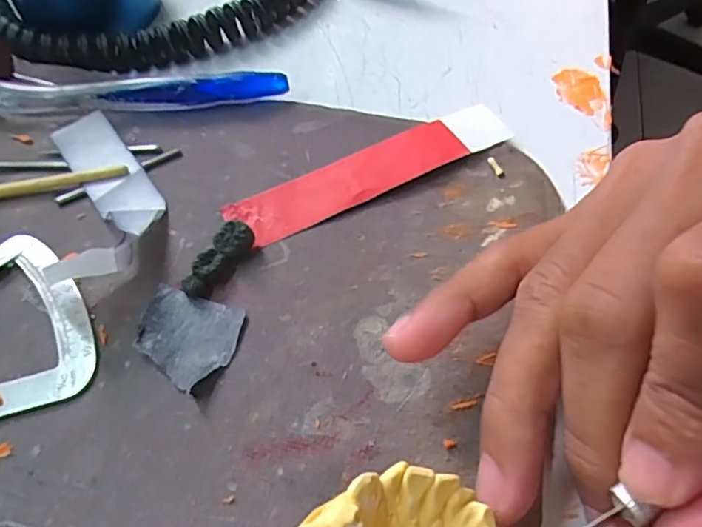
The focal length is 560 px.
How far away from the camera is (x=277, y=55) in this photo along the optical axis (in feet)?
0.774

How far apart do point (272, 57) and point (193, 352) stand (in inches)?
5.37

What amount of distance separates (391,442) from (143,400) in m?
0.067

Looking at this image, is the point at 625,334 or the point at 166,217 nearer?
the point at 625,334

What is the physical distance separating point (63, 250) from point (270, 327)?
0.243 ft

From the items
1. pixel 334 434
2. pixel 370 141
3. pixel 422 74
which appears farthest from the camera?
pixel 422 74

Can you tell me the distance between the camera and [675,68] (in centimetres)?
129.6

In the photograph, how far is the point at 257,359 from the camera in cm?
15.5

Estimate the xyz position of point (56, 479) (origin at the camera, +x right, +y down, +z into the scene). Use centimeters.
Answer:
(-7.3, 5.4, 14.0)

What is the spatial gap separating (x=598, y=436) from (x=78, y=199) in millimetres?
171

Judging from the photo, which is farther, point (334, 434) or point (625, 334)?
point (334, 434)

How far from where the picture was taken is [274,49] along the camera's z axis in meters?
0.238

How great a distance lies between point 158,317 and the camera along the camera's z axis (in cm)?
16.2

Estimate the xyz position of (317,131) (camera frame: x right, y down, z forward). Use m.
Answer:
(-0.012, -0.048, 0.204)

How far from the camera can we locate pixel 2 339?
16.3 cm

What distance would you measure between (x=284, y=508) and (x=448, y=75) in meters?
0.170

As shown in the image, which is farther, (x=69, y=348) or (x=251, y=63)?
(x=251, y=63)

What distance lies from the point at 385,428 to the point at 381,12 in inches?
7.31

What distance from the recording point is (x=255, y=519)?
0.133m

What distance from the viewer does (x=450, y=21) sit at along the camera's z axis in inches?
9.60

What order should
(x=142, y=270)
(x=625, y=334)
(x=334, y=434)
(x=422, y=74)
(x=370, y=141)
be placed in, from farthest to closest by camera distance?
(x=422, y=74)
(x=370, y=141)
(x=142, y=270)
(x=334, y=434)
(x=625, y=334)

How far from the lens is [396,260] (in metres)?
0.172

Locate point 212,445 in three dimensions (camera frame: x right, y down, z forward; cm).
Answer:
(-3.5, 4.6, 14.3)
